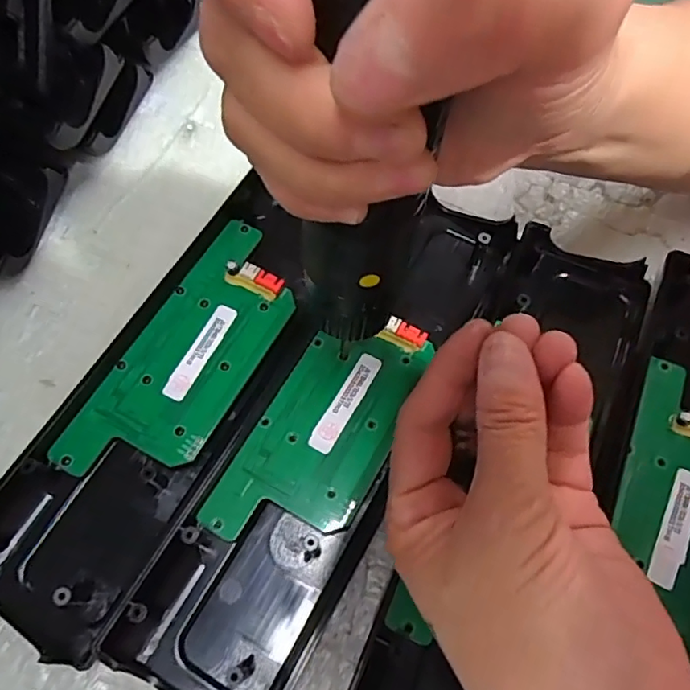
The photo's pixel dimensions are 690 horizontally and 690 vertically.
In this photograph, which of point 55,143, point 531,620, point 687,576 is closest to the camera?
point 531,620

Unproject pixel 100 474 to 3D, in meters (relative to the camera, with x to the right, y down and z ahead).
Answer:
(-0.104, 0.055, 0.239)

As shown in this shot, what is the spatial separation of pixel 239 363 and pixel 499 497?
5.54 inches

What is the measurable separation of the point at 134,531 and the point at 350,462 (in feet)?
0.303

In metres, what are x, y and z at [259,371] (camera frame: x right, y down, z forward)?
(-0.039, 0.012, 0.253)

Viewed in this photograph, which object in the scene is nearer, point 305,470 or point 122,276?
point 305,470

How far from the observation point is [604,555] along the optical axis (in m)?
0.169

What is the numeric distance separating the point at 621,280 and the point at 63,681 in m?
0.297

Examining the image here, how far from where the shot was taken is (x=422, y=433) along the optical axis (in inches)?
7.09

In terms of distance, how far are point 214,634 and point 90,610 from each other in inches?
1.92

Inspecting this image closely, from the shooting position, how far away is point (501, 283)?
281 millimetres

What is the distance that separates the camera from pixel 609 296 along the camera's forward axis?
0.911 feet

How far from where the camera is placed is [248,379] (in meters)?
0.251

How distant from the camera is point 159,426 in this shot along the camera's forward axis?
0.789 feet

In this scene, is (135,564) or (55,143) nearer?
(135,564)

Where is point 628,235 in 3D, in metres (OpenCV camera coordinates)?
(0.150, -0.058, 0.298)

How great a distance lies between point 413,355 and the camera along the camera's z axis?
10.08 inches

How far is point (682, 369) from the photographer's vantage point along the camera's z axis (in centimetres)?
25.6

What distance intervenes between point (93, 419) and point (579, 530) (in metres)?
0.194

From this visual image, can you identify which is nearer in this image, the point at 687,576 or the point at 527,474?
the point at 527,474

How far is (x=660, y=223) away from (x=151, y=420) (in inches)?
10.86

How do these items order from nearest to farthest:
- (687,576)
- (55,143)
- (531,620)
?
(531,620) → (687,576) → (55,143)

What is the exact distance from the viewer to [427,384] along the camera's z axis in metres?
0.178
